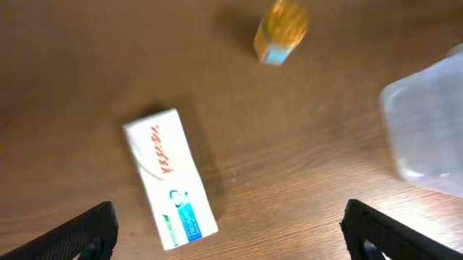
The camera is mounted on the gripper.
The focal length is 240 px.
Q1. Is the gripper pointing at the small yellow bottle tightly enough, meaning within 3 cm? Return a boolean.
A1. false

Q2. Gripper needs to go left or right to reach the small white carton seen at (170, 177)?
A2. Confirmed: left.

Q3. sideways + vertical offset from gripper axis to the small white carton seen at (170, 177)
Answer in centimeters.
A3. You'd move 5.6 cm left and 6.0 cm down.

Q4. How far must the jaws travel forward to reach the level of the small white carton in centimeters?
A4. It's 10.2 cm.

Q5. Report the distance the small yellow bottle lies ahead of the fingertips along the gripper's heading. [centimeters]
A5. 15.6 cm from the fingertips.

